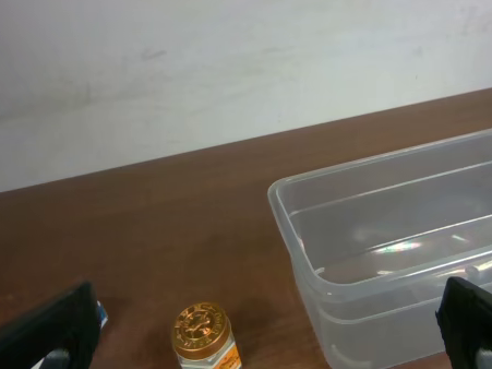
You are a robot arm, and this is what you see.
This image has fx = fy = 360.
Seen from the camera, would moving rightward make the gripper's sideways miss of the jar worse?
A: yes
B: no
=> A
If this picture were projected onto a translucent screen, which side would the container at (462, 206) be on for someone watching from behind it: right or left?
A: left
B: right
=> A
